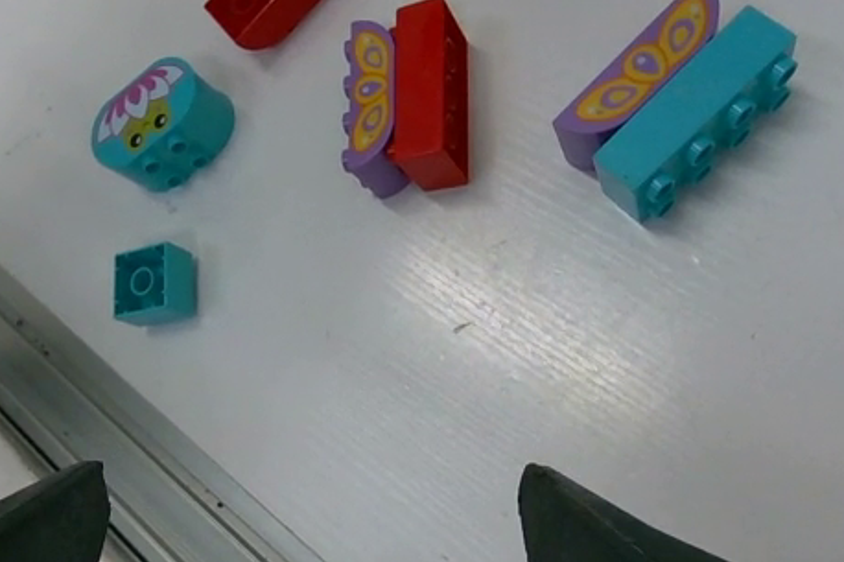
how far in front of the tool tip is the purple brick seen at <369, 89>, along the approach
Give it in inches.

Around 7.3in

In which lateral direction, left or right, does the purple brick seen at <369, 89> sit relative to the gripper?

Right

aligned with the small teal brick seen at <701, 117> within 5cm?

No

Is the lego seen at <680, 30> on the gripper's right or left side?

Right

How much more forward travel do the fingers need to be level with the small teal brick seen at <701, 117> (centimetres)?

Around 12.7cm

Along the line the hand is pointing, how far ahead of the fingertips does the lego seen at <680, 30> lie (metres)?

Around 0.154m

